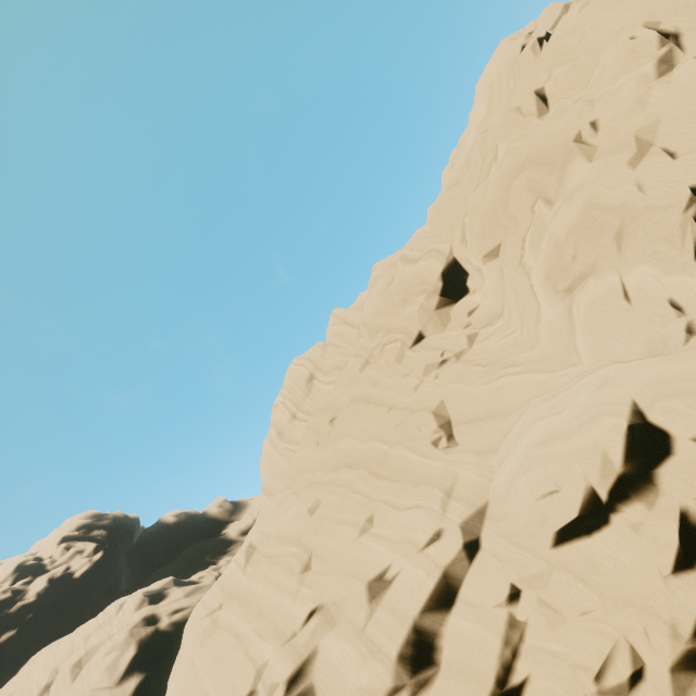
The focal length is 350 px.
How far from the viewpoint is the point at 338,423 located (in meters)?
19.3

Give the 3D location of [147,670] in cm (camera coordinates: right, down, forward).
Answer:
(-2286, 3674, 3966)

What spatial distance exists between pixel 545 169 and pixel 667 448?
953cm

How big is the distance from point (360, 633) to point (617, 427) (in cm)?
843

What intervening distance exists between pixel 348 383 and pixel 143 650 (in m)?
46.7

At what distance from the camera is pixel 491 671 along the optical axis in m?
7.99

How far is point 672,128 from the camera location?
32.4ft

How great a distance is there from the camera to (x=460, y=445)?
43.8 feet

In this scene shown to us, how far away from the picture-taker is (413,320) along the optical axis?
60.0 ft

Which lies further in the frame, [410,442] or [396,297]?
[396,297]

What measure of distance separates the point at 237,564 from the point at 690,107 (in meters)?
21.2

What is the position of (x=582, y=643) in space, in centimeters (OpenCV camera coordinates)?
(513, 647, 762)

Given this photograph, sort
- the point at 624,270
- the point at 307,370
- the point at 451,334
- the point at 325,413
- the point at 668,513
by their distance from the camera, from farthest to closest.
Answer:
the point at 307,370 → the point at 325,413 → the point at 451,334 → the point at 624,270 → the point at 668,513

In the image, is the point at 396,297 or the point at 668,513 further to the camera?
the point at 396,297

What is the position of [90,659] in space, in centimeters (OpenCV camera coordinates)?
(-3035, 3676, 4106)

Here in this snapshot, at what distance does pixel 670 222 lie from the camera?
9.01 m

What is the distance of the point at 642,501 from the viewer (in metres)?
7.80

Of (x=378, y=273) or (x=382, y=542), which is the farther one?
(x=378, y=273)

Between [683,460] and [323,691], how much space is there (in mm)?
10351

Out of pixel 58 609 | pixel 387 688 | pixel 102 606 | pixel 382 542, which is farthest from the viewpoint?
pixel 102 606

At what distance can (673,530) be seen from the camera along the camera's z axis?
736 cm

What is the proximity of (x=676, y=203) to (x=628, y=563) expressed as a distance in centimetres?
892

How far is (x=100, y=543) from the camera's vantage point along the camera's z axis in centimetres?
6594
